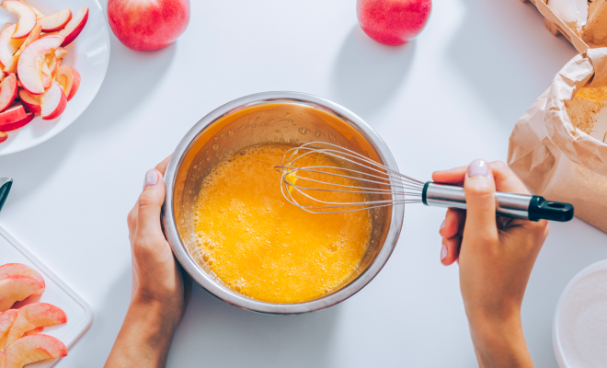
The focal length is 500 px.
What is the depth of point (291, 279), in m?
0.452
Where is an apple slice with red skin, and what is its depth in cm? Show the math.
Pixel: (36, 63)
Edge pixels: (25, 88), (48, 36)
Apparent size = √((48 - 25)² + (88 - 36)²) = 57 px
Physical size ≈ 5.7 cm
Depth = focal length · physical size / apparent size = 500 · 5.7 / 57 = 50.0 cm
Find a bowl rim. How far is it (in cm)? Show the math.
Pixel: (239, 297)
Edge pixels: (177, 146), (381, 268)
Apparent size = √((381 - 177)² + (268 - 146)²) = 238 px
Physical size ≈ 19.3 cm
Depth = focal length · physical size / apparent size = 500 · 19.3 / 238 = 40.5 cm
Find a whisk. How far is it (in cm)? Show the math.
Pixel: (385, 186)
Edge pixels: (278, 169), (573, 213)
Apparent size = √((573 - 278)² + (213 - 169)²) = 298 px
Physical size ≈ 27.5 cm
Depth = focal length · physical size / apparent size = 500 · 27.5 / 298 = 46.1 cm
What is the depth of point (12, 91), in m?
0.491
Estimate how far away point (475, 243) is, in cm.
38.5
